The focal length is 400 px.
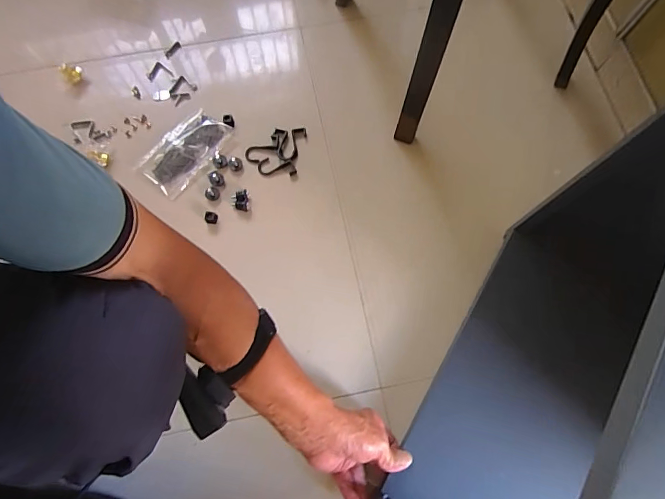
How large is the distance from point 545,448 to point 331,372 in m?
0.262

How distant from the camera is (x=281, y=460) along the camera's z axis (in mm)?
491

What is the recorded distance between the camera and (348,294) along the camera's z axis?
1.824ft

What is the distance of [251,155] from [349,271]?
0.235 m

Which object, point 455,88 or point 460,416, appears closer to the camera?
point 460,416

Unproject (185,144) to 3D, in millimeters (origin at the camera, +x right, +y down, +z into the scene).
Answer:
(-225, -160, 605)

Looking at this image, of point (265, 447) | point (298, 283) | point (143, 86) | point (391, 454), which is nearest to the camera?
point (391, 454)

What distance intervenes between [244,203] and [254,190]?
30 mm

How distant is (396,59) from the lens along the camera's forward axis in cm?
71.4

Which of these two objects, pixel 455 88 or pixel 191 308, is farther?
pixel 455 88

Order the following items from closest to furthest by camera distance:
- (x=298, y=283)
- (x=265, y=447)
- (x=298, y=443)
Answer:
(x=298, y=443)
(x=265, y=447)
(x=298, y=283)

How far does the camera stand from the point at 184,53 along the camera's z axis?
2.136ft

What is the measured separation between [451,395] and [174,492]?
366 millimetres

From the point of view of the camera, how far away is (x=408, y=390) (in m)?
0.510

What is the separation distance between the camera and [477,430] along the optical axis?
0.487 meters

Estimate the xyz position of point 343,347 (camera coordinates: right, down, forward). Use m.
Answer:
(0.014, 0.131, 0.525)

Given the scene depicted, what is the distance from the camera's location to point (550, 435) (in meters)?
0.461

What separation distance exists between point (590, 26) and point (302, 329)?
0.580 meters

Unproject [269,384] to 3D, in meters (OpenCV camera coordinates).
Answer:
(-0.061, 0.130, 0.381)

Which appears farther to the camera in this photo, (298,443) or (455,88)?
(455,88)

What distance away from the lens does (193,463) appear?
492 mm

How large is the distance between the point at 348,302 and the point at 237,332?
21.9cm

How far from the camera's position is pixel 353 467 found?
0.462 m
